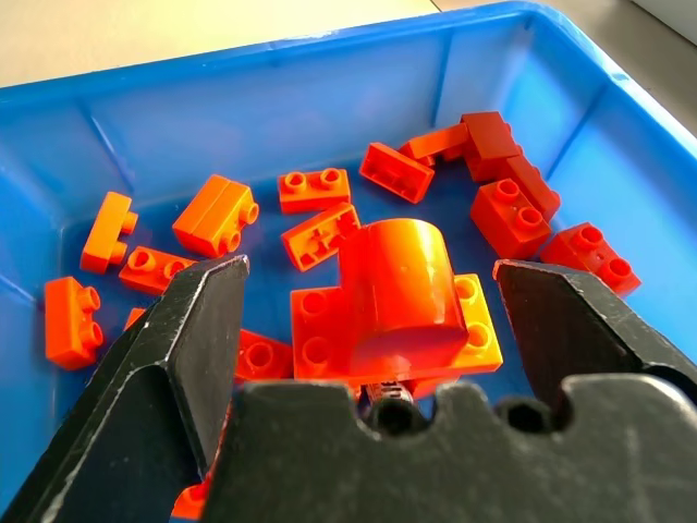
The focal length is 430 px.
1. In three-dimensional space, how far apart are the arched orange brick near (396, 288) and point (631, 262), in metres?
0.121
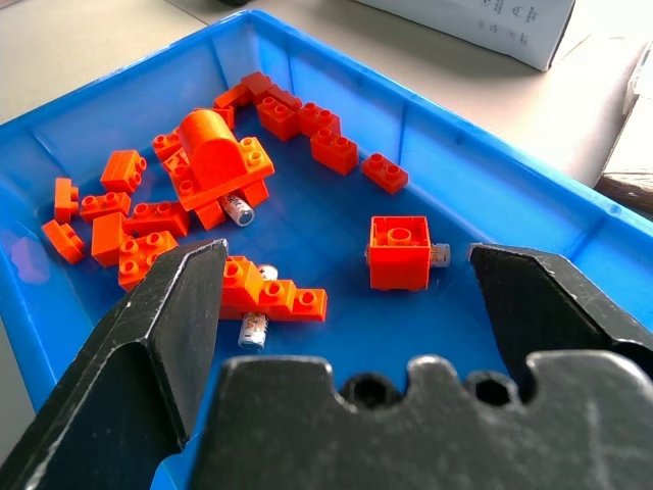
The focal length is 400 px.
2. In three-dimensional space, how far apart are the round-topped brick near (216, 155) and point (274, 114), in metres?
0.078
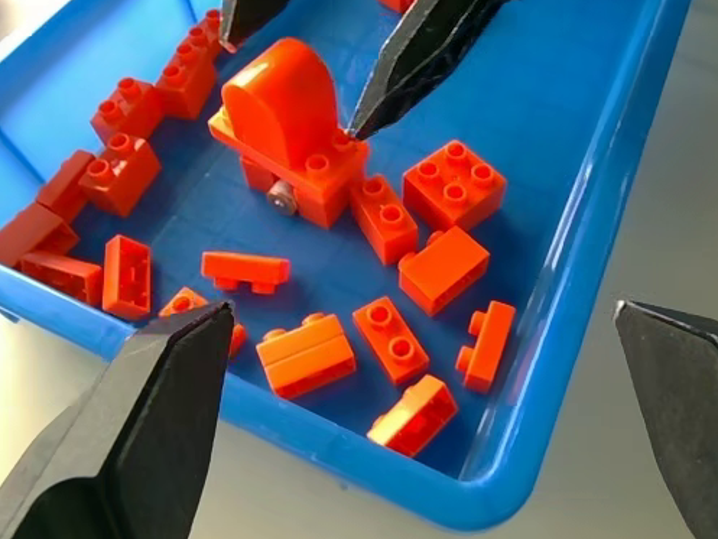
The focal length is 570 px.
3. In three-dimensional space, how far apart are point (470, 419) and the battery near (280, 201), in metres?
0.109
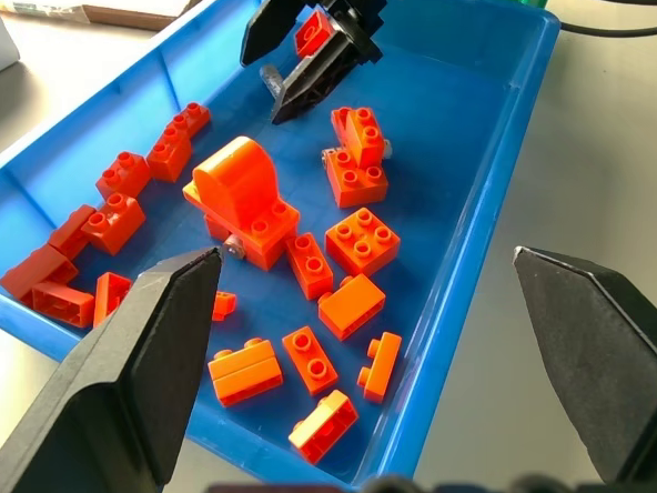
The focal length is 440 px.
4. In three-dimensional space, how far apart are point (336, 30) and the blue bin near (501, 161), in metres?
0.128
